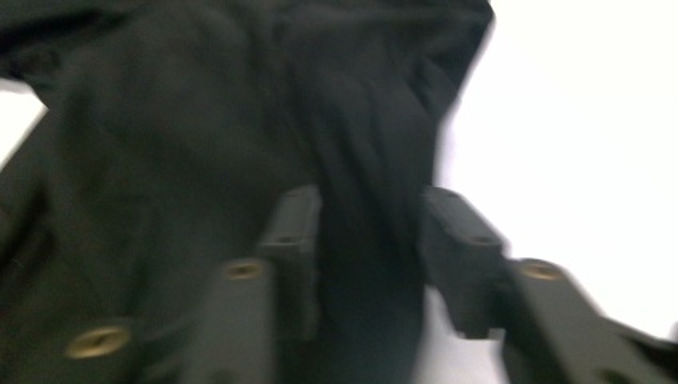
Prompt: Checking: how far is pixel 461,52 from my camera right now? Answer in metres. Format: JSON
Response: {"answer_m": 0.197}

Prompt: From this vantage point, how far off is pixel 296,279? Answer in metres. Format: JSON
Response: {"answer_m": 0.074}

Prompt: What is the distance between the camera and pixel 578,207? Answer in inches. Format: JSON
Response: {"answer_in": 5.8}

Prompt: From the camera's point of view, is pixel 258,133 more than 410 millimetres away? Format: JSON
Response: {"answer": false}

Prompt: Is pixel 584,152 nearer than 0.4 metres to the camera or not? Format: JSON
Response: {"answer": true}

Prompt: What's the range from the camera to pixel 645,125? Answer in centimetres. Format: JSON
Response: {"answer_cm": 17.0}

